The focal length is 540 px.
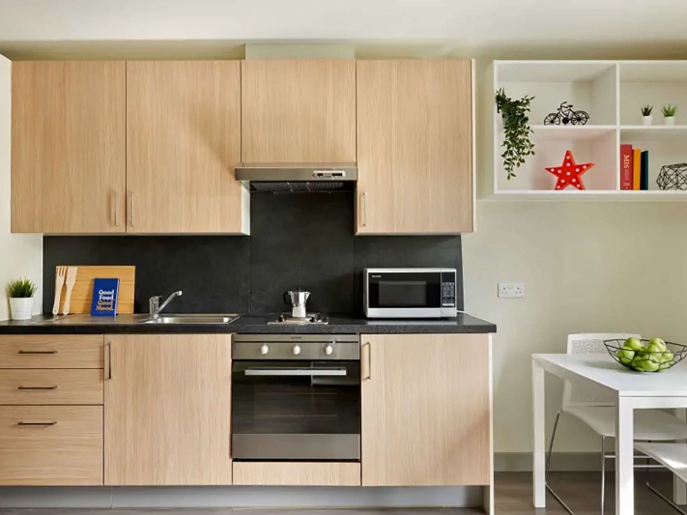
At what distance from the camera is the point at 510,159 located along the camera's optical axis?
302 centimetres

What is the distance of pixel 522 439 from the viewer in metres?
3.31

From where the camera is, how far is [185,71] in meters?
2.87

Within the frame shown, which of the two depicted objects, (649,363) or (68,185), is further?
(68,185)

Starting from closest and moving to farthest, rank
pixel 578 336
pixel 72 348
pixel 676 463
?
1. pixel 676 463
2. pixel 72 348
3. pixel 578 336

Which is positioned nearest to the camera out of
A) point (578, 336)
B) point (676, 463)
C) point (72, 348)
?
point (676, 463)

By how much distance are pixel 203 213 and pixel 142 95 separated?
705 mm

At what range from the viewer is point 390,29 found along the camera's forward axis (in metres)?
2.94

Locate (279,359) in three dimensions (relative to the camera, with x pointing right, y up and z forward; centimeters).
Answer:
(-31, -50, 262)

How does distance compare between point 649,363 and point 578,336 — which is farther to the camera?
point 578,336

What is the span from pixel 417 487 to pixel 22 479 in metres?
1.94

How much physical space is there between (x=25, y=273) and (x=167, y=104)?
1256 millimetres

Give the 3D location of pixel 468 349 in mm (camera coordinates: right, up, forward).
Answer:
(603, -445, 2657)

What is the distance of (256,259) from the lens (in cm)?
325

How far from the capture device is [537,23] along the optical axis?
9.51 ft

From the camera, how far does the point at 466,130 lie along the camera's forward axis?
9.46 ft

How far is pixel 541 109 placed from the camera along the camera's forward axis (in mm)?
3305

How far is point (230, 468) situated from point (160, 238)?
1.40 metres

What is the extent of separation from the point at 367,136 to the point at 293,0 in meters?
0.75

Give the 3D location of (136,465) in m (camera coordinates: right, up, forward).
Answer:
(-1.01, -1.01, 2.61)

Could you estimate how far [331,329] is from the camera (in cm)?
263

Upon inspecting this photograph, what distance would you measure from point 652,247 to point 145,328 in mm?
2953
